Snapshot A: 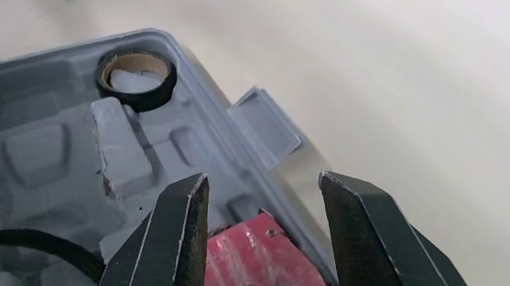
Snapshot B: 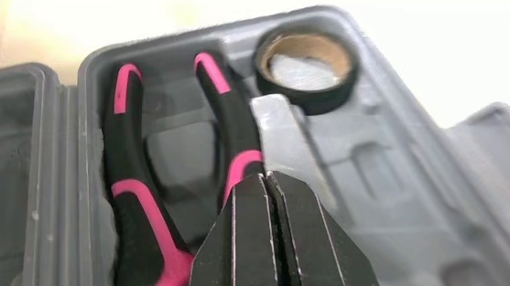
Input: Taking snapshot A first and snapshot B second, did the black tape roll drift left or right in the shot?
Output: Right
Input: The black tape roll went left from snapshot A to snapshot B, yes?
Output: No
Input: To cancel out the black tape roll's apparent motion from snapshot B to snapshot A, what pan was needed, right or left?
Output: Left
